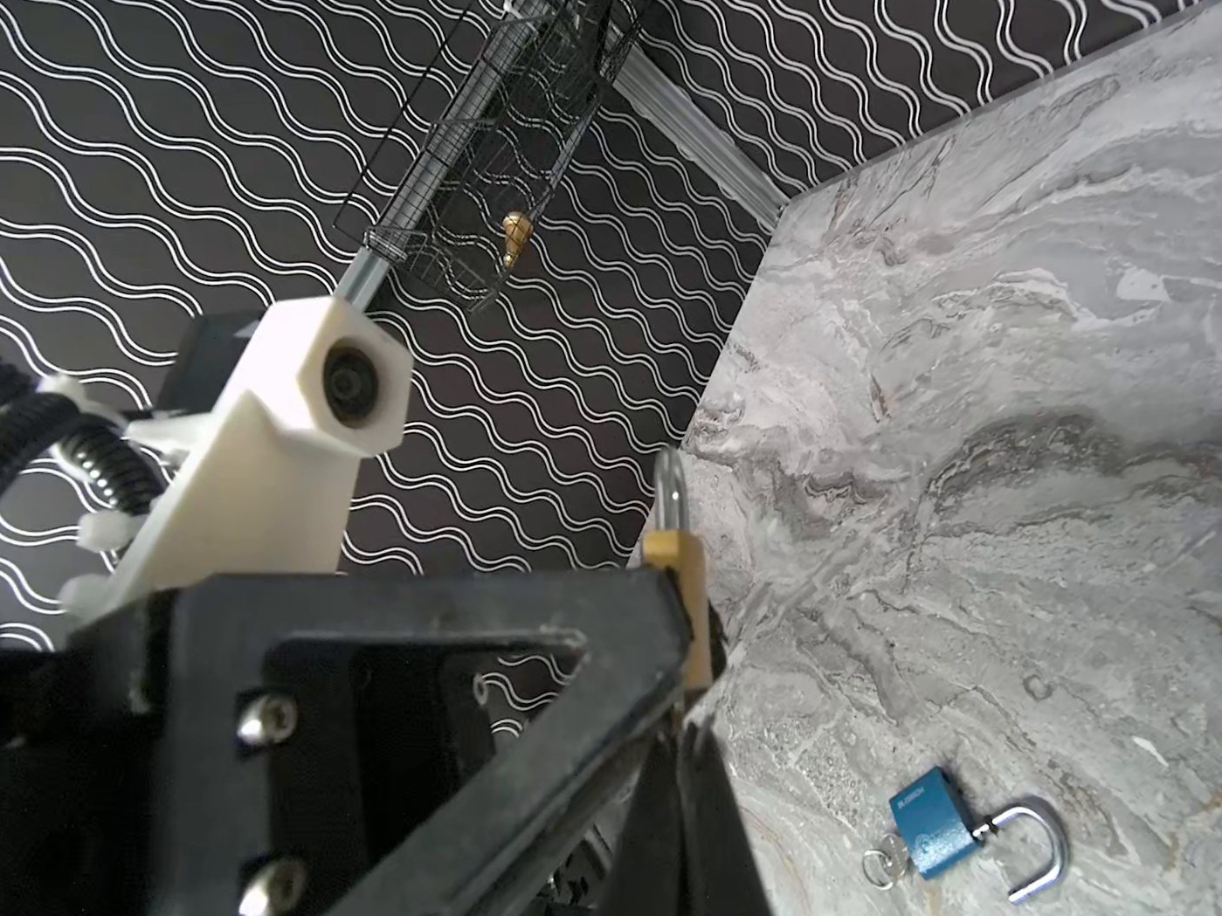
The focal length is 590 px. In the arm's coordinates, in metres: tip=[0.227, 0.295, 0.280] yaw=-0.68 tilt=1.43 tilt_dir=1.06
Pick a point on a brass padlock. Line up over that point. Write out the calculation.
Brass padlock: at (694, 590)
Going straight down, the gripper lands at: (675, 763)
Error right in the image: about 0.012 m
Error up in the image: about 0.021 m
Image right, in the arm's axes = (cos(yaw), sin(yaw)) = (cos(-0.68), sin(-0.68)) = (0.778, -0.629)
Image up, in the arm's axes = (-sin(yaw), cos(yaw)) = (0.629, 0.778)
Move = error right * image right + error up * image up = 0.012 * (0.778, -0.629) + 0.021 * (0.629, 0.778) = (0.023, 0.009) m
New position = tip + move = (0.227, 0.295) + (0.023, 0.009) = (0.250, 0.304) m
Distance to move = sqrt(0.023^2 + 0.009^2) = 0.025 m
Lined up already (within 0.02 m)? 0.025 >= 0.02, so no
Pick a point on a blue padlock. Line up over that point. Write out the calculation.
Blue padlock: at (930, 822)
Going straight down, the gripper lands at: (675, 763)
Error right in the image: about -0.095 m, after correcting for the viewing angle (in raw pixels, the point is right of the landing spot)
Error up in the image: about 0.071 m, after correcting for the viewing angle (in raw pixels, the point is below the landing spot)
Image right, in the arm's axes = (cos(yaw), sin(yaw)) = (cos(-0.68), sin(-0.68)) = (0.778, -0.629)
Image up, in the arm's axes = (-sin(yaw), cos(yaw)) = (0.629, 0.778)
Move = error right * image right + error up * image up = -0.095 * (0.778, -0.629) + 0.071 * (0.629, 0.778) = (-0.029, 0.115) m
New position = tip + move = (0.227, 0.295) + (-0.029, 0.115) = (0.198, 0.410) m
Distance to move = sqrt((-0.029)^2 + 0.115^2) = 0.119 m
Lined up already (within 0.02 m)? 0.119 >= 0.02, so no
